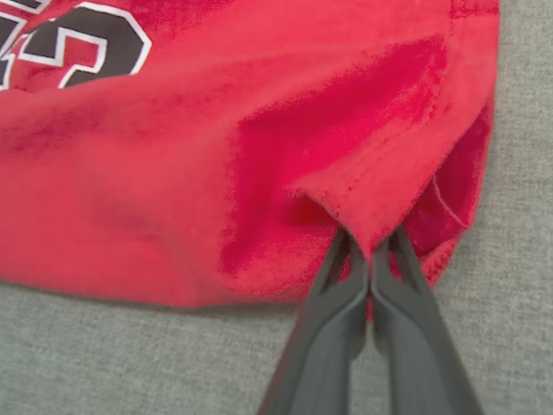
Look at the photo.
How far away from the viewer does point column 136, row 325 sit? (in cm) Approx. 14 centimeters
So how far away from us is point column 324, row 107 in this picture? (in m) Approx. 0.13 meters
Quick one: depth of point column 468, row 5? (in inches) Approx. 6 inches
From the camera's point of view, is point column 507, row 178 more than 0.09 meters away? Yes
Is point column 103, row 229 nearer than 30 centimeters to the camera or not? Yes
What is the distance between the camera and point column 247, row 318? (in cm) Approx. 13 centimeters
